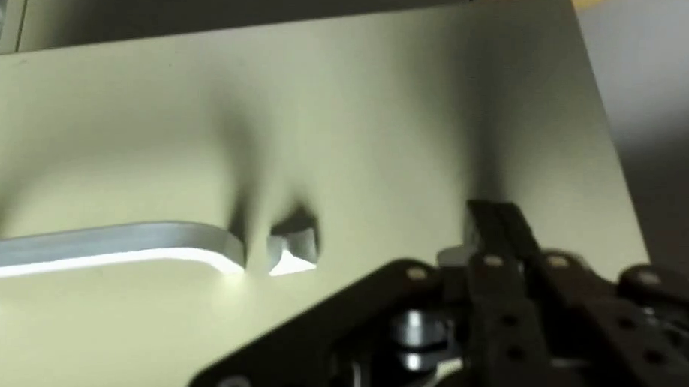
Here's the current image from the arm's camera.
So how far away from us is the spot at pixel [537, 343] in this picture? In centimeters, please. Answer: That's 9.0 centimeters.
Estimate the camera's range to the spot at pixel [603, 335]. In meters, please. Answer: Approximately 0.091 meters.
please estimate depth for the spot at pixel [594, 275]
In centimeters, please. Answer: Looks like 12.1 centimeters.
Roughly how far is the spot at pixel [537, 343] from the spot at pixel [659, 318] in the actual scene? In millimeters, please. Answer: Just about 38 millimeters.
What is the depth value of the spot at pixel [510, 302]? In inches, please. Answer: The depth is 4.0 inches.
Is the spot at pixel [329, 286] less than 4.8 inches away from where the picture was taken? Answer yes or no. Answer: no
